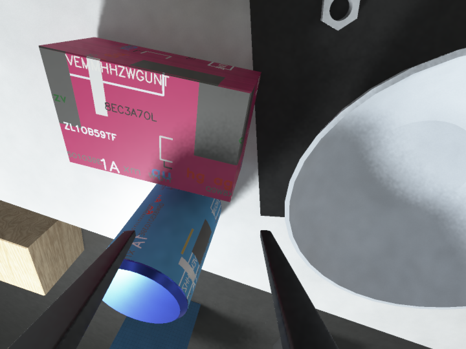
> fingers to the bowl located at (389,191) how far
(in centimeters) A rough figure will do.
roughly 17 centimeters
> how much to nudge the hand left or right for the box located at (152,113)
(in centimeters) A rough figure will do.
3 centimeters left
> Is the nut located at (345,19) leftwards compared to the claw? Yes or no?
no
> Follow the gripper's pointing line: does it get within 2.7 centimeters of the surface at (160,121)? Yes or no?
no
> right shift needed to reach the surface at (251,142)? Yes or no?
yes
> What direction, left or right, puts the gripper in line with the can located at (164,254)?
left
